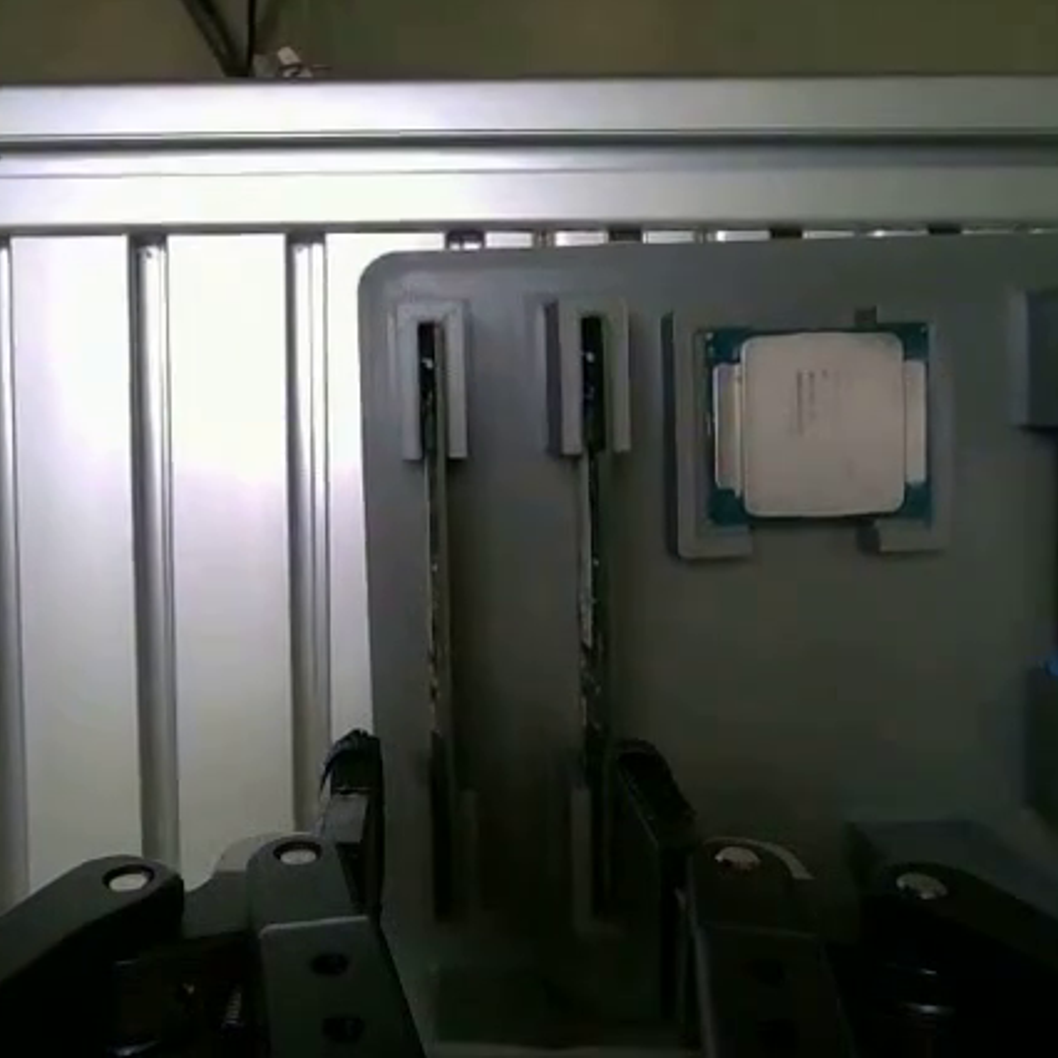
Prompt: Tell me if the square silver processor would slide into a 10 cm opening without touching the sides. Yes or no?
Response: Yes.

Prompt: Need depth of the square silver processor from the camera.
Response: 22.1 cm.

